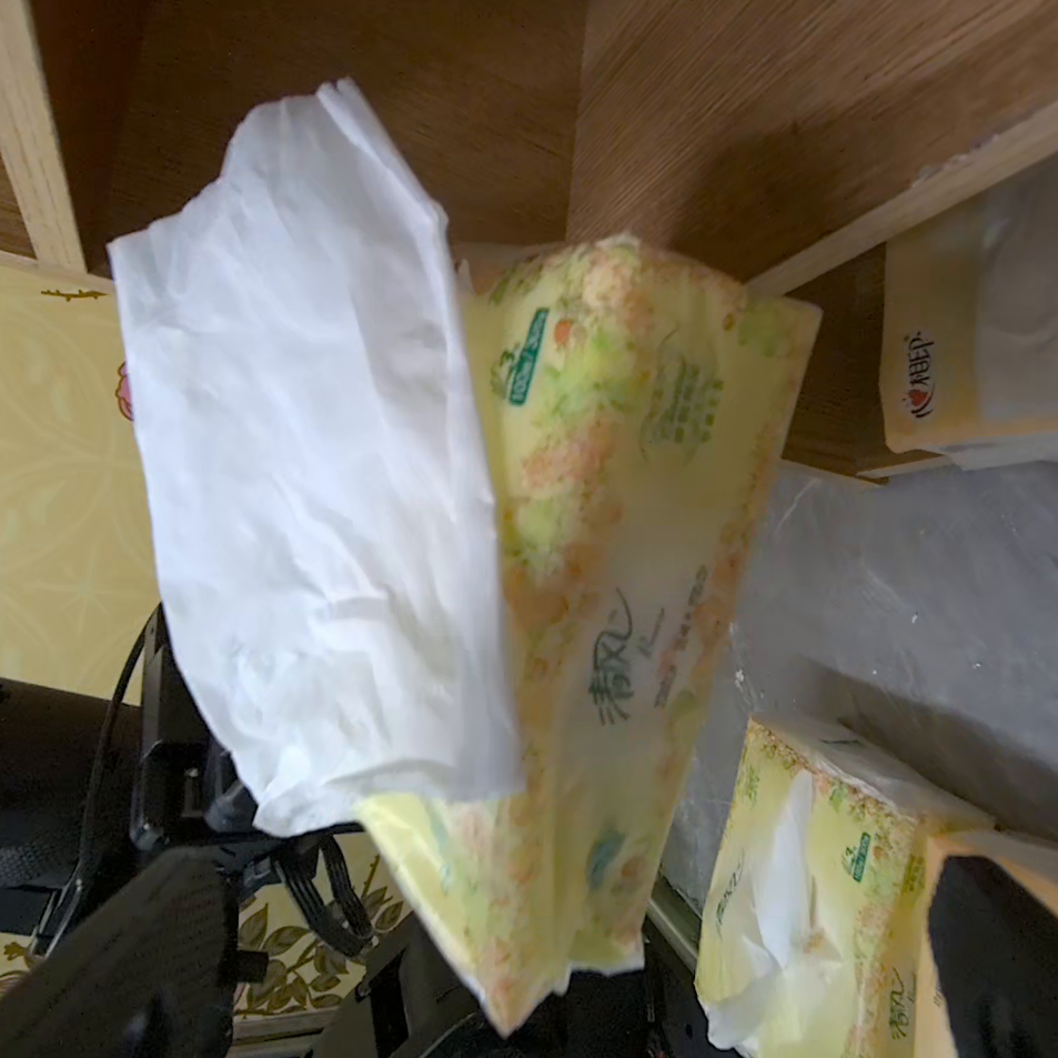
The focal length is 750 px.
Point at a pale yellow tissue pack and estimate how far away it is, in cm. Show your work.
Location: (578, 395)
Edges: (459, 972), (660, 250)
Size in pixels = sqrt((660 - 459)**2 + (972 - 250)**2) = 749 px
Actual size ~ 10.8 cm
Depth = focal length * actual size / size in pixels = 750 * 10.8 / 749 = 10.8 cm
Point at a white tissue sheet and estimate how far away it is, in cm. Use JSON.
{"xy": [305, 419], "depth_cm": 10.9}
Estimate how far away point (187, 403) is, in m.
0.119
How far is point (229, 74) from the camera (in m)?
0.228
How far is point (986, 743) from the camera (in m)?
0.277
